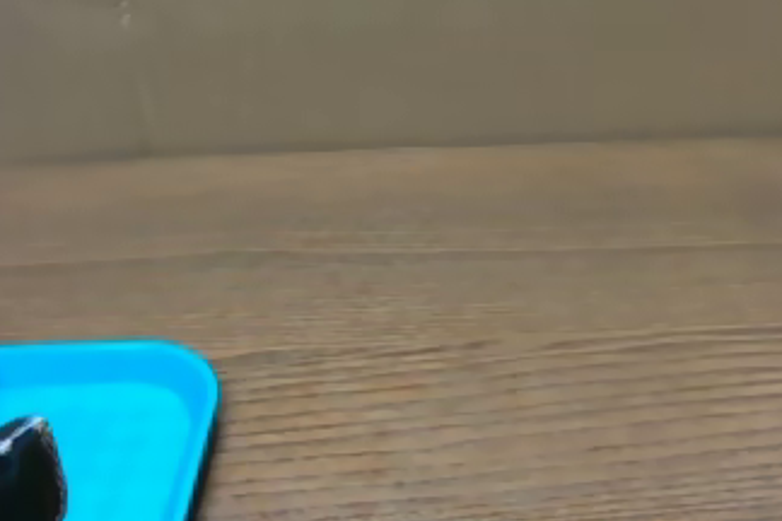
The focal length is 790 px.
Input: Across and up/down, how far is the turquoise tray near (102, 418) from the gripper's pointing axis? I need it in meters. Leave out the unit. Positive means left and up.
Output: (+0.150, -0.175)
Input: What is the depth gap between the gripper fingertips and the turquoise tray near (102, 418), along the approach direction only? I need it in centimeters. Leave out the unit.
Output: 20.1
